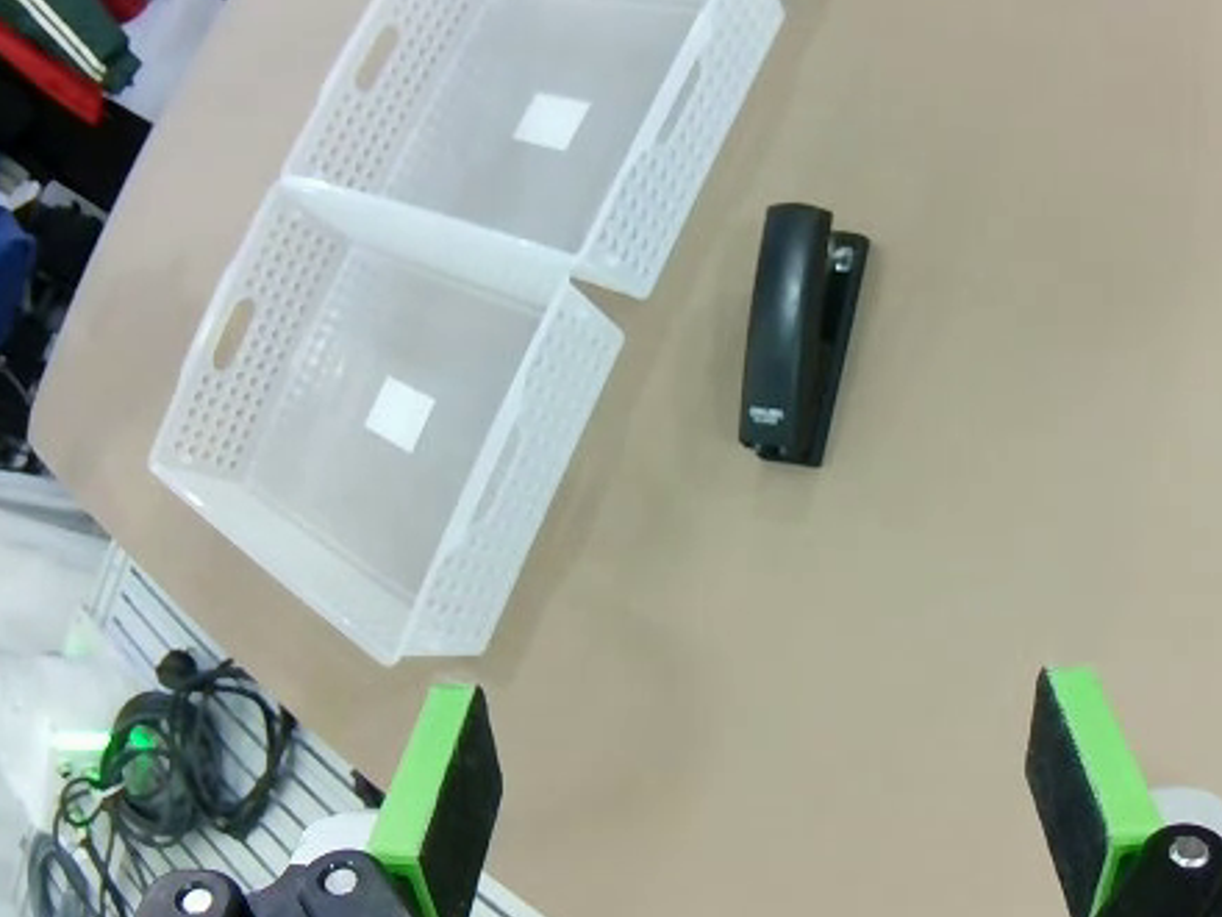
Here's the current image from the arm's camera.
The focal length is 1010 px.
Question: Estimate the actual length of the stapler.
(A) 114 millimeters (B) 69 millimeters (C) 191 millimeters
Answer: (A)

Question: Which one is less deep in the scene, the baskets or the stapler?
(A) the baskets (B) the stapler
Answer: (B)

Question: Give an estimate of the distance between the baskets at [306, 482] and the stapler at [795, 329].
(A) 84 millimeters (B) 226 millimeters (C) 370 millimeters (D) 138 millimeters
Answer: (C)

